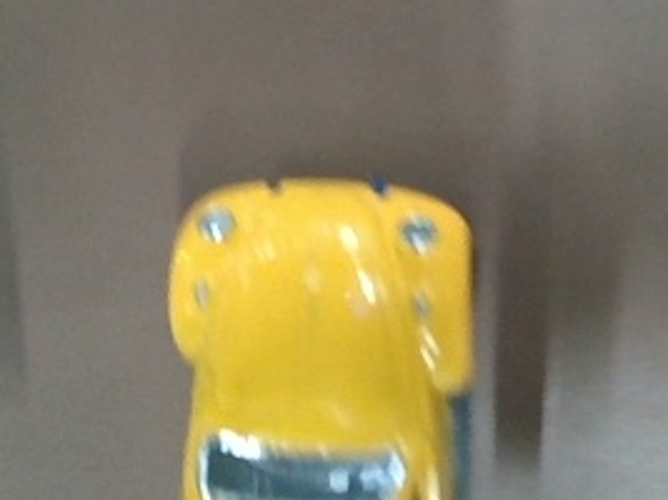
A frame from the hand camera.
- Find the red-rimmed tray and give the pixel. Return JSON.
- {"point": null}
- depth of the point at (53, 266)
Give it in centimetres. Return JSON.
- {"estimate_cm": 17}
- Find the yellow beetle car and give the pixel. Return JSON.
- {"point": [318, 486]}
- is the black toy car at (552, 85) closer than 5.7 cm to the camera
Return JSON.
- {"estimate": null}
